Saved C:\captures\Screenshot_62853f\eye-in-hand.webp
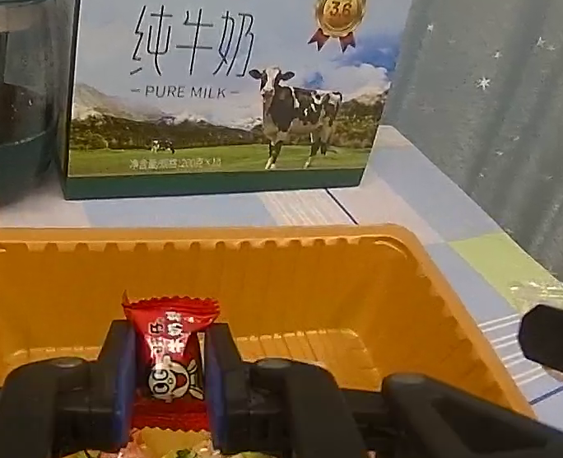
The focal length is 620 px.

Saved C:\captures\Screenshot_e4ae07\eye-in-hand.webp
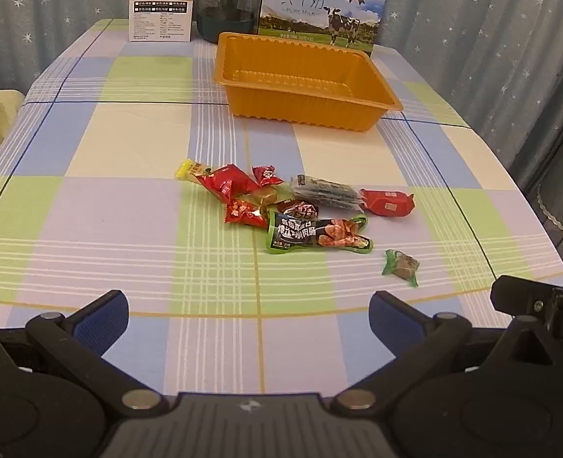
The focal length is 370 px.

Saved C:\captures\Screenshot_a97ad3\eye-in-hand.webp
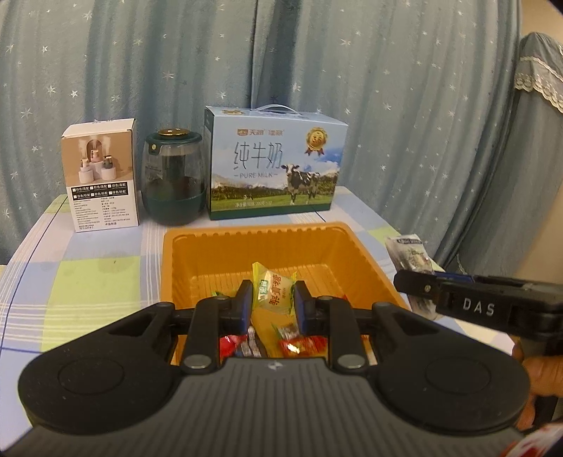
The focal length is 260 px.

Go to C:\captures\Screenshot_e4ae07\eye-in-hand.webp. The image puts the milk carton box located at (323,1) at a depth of 66.7 cm.
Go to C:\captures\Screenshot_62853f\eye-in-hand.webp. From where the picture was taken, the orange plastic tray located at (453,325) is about 33.2 cm away.
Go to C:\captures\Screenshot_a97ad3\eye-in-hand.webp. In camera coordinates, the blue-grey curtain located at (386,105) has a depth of 71.4 cm.
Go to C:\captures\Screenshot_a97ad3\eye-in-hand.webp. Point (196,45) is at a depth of 49.2 cm.
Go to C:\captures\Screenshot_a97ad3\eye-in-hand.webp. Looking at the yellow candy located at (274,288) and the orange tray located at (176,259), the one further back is the orange tray.
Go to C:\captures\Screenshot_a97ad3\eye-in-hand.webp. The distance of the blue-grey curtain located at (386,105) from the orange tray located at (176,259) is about 75.2 cm.
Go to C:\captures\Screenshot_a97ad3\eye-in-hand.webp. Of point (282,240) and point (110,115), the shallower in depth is point (282,240).
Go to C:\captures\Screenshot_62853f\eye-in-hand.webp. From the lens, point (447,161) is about 90.1 cm away.
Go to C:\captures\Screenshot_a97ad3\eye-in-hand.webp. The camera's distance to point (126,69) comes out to 45.8 cm.
